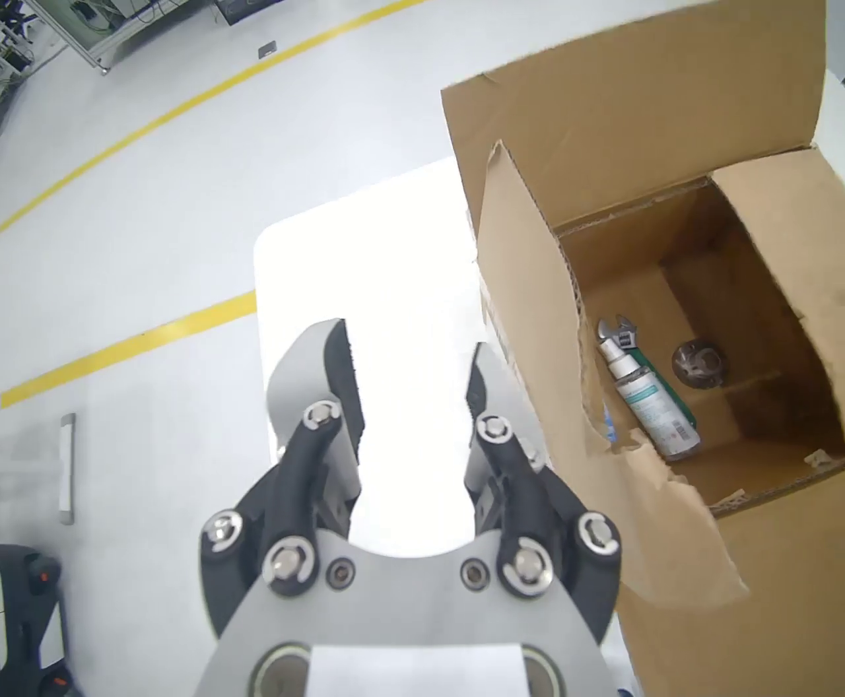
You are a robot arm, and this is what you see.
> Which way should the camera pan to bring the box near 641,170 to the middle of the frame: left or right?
right
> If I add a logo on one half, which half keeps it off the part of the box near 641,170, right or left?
left
